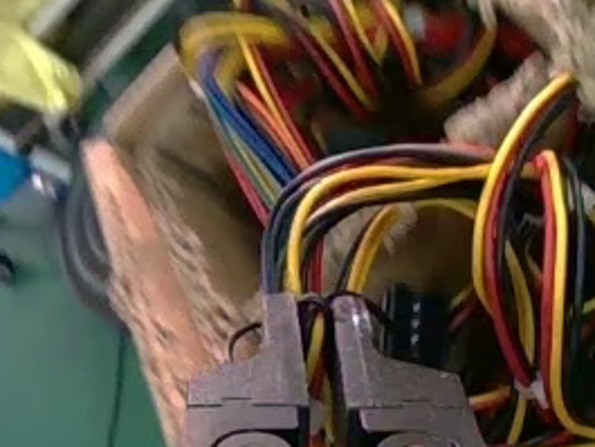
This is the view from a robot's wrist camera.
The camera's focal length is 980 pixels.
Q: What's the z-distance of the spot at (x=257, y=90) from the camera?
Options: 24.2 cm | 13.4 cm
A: 24.2 cm
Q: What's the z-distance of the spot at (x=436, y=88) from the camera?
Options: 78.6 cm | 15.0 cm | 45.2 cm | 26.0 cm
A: 26.0 cm
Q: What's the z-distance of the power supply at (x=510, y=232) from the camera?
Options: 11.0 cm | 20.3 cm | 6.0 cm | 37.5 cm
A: 20.3 cm
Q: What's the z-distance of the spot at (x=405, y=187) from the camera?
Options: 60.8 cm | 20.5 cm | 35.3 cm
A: 20.5 cm
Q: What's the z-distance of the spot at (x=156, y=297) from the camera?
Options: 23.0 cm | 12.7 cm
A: 23.0 cm
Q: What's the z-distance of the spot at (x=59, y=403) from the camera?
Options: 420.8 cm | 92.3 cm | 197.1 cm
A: 197.1 cm
